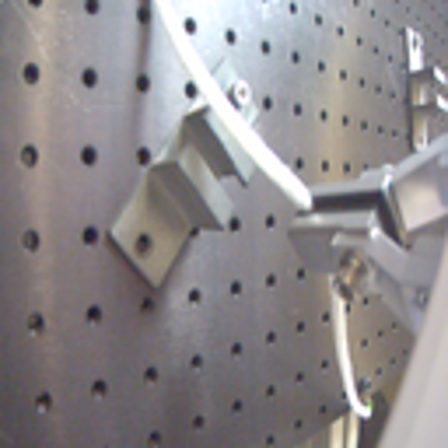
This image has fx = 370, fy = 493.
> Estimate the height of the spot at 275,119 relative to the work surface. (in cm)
Its height is 0.0cm.
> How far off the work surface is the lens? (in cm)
It's 15.2cm up.
